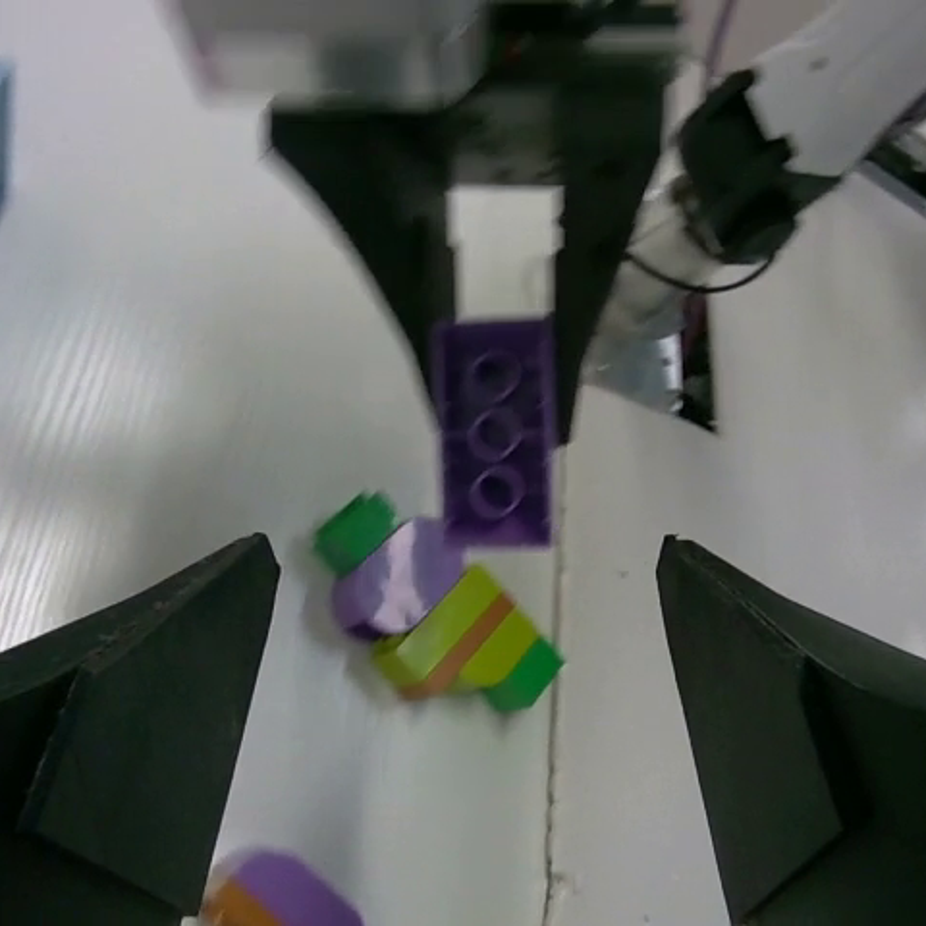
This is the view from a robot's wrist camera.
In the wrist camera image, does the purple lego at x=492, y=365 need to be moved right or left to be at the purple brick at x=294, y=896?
Left
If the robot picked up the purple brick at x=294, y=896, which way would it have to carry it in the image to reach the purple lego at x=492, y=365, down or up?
Up
